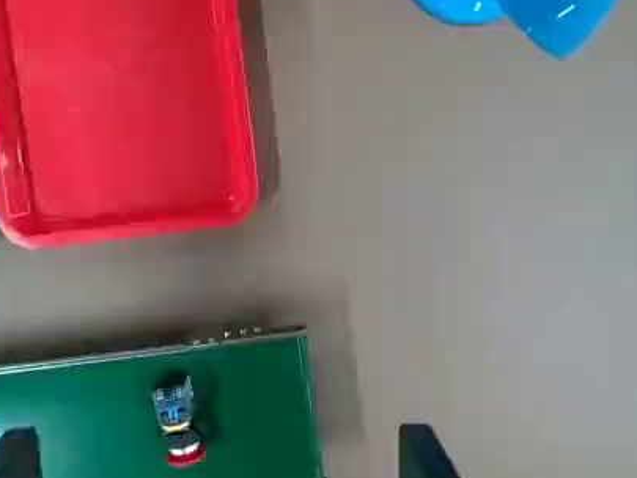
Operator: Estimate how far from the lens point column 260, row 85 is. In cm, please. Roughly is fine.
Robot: 61 centimetres
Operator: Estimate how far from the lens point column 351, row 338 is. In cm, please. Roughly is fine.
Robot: 65 centimetres
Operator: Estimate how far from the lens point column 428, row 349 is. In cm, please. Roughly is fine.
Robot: 66 centimetres
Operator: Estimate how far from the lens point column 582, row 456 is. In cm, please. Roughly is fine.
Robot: 68 centimetres
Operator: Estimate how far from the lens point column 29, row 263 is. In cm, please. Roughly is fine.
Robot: 61 centimetres
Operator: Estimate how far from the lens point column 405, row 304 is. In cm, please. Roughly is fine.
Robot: 65 centimetres
